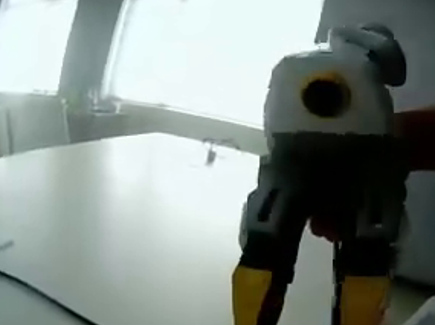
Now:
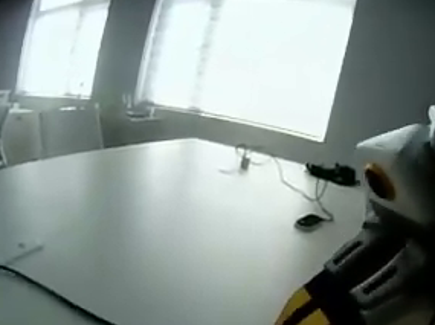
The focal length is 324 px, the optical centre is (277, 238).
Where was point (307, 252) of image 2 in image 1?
hidden
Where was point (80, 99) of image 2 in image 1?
[46, 95]
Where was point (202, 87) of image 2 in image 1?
[168, 82]
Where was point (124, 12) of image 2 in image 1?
[93, 7]
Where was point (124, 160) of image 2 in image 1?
[91, 155]
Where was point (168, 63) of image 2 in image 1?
[135, 57]
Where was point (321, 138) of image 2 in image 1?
hidden
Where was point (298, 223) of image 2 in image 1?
hidden
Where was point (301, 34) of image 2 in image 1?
[269, 28]
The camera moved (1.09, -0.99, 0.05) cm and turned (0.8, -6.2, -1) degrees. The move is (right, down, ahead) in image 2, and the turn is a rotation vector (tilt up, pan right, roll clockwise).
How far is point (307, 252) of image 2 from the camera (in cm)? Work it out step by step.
In image 1: hidden, so can't triangulate
Depth ≈ 75.9 cm
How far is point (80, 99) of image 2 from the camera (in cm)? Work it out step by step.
In image 1: (46, 95)
Lens distortion: too large to triangulate
Depth ≈ 289.9 cm
